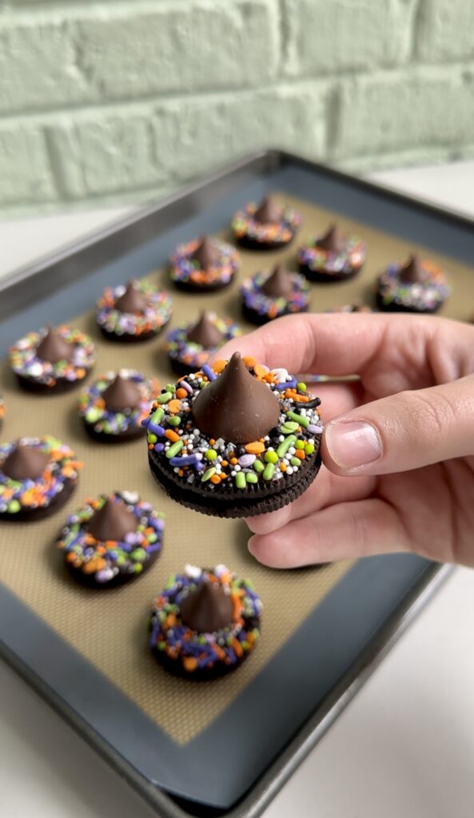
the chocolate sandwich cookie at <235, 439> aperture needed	4.5 centimetres
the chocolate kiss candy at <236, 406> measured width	2.2 centimetres
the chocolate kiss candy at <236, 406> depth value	29.4 centimetres
